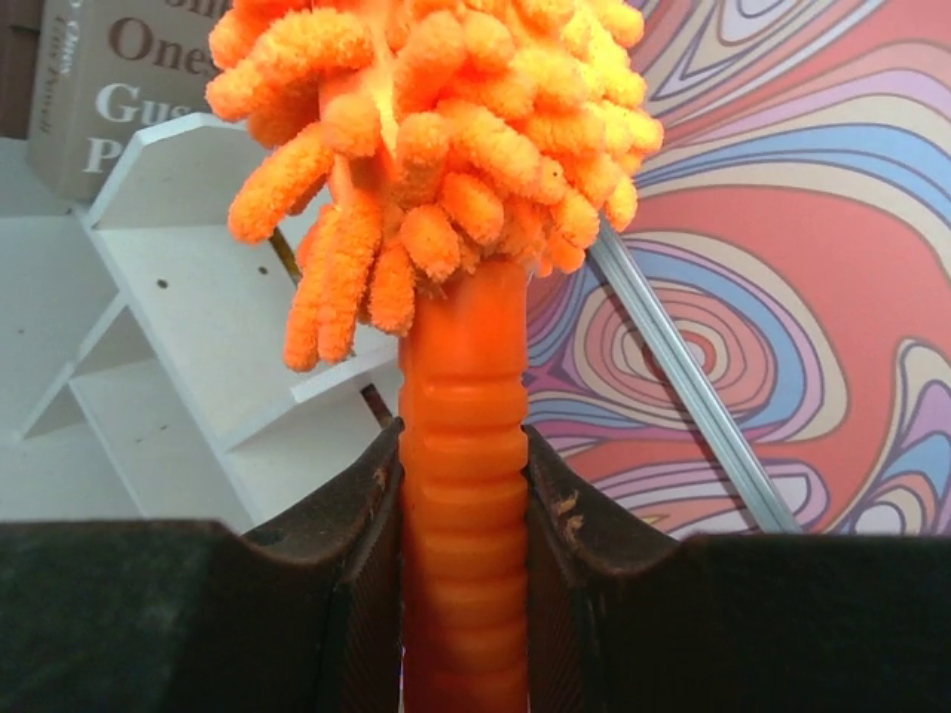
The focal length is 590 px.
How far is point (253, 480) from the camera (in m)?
0.40
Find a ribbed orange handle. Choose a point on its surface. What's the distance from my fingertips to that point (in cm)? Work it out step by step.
Where the fingertips would meet: at (467, 431), depth ≈ 14.9 cm
Ribbed orange handle: at (464, 355), depth ≈ 10.3 cm
Forward = object depth − fingertip depth = 10.3 − 14.9 = -4.6 cm
Right of the fingertips ≈ 0.0 cm
Down from the fingertips ≈ -1.9 cm
Distance = √(forward² + right² + down²) = √((-4.6)² + 0.0² + (-1.9)²) = 5.0 cm
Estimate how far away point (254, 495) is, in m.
0.40
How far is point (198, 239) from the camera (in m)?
0.48
